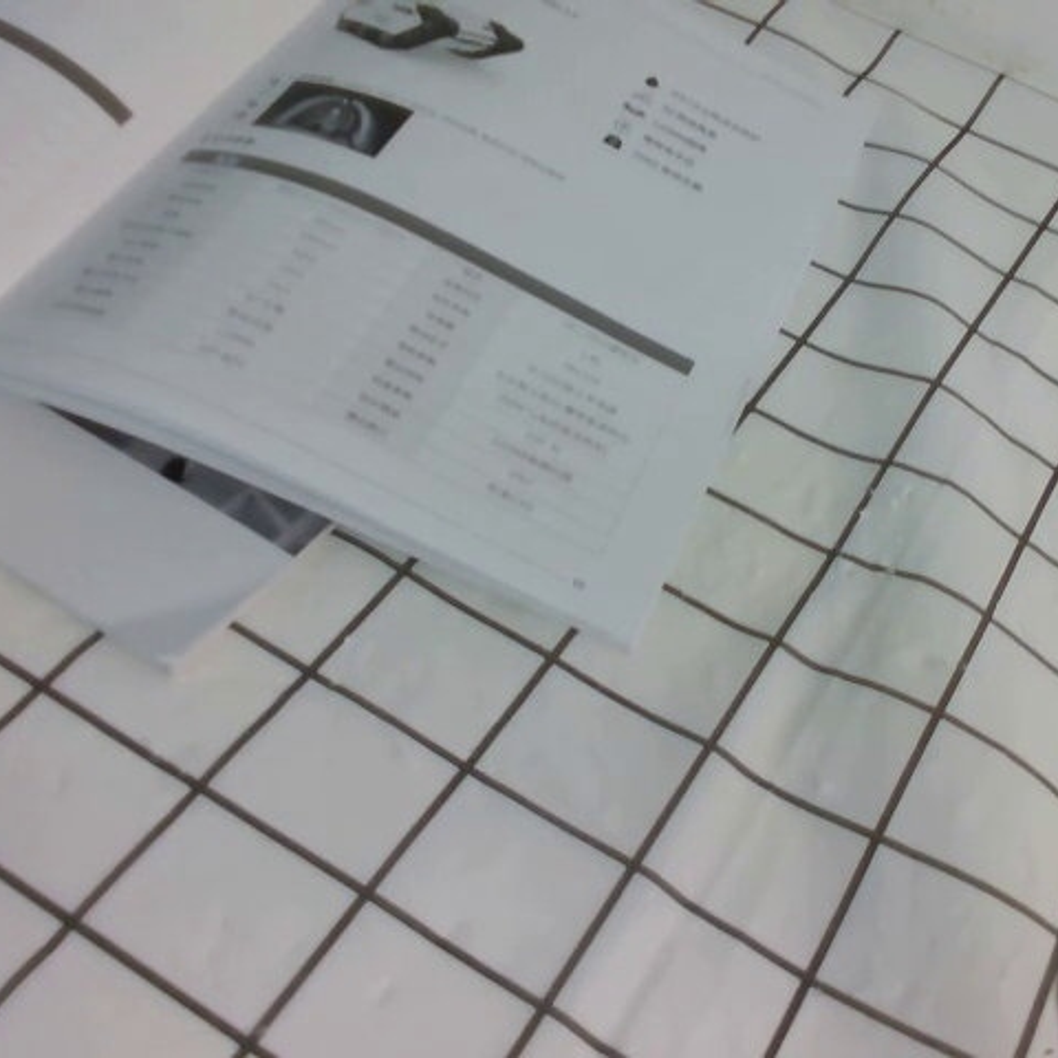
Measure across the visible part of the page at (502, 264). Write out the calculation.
Actual size: about 19.9 cm
Endpoints: (196, 139), (753, 367)
Apparent size = sqrt((753 - 196)^2 + (367 - 139)^2) = 602 px
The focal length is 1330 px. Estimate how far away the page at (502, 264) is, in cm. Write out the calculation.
Depth = focal length * actual size / apparent size = 1330 * 19.9 / 602 = 44.0 cm
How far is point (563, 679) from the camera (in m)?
0.35
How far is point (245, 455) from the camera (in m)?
0.37
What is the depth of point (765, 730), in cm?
35.6
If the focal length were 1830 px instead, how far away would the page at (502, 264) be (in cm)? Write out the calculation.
Depth = focal length * actual size / apparent size = 1830 * 19.9 / 602 = 60.5 cm
